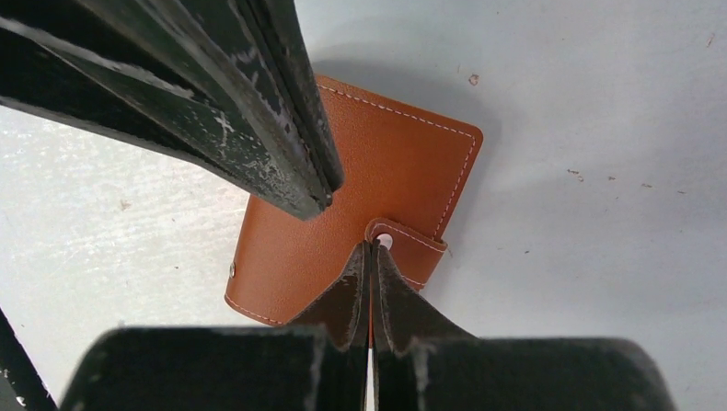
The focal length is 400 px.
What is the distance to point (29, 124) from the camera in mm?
174

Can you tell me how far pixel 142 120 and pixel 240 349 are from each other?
67mm

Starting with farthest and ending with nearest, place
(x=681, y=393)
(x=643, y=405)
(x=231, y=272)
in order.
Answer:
1. (x=681, y=393)
2. (x=231, y=272)
3. (x=643, y=405)

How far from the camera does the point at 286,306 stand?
0.545ft

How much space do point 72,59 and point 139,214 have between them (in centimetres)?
12.5

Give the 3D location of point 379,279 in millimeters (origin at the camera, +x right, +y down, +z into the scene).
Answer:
(4, 20, 105)

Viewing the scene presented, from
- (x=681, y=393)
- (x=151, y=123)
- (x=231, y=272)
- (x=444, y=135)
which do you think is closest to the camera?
(x=151, y=123)

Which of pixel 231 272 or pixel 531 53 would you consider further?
pixel 231 272

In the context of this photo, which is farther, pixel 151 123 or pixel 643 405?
pixel 151 123

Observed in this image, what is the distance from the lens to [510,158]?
0.530 ft

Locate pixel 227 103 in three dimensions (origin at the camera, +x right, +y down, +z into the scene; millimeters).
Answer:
(-23, -17, 67)

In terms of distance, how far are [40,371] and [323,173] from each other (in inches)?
9.17

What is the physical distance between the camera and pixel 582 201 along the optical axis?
0.165m

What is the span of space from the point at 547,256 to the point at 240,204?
5.44 inches

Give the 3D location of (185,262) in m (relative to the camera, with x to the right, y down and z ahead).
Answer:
(-0.084, 0.027, 0.189)

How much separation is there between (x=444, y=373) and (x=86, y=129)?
0.084 meters

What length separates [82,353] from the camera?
0.212m

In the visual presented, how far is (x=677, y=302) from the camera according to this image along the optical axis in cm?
17.6

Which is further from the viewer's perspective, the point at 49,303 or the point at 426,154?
the point at 49,303

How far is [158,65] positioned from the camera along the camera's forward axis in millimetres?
65

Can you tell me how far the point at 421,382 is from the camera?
0.032 metres

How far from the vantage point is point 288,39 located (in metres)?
0.067

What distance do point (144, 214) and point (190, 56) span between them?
5.93 inches
